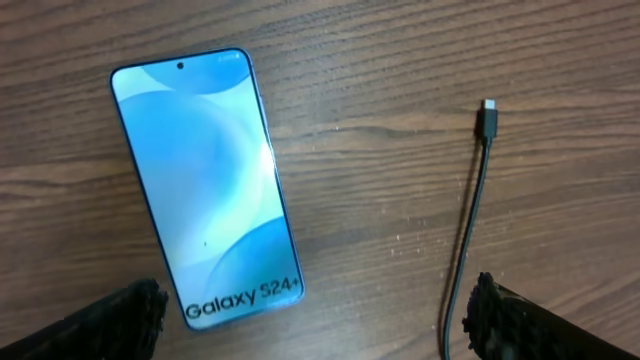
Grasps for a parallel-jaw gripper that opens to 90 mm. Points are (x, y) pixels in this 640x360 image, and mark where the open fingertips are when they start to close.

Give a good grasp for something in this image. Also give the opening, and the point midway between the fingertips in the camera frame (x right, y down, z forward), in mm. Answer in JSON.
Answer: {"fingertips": [[138, 214], [290, 177]], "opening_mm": 90, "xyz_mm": [-62, 8, 194]}

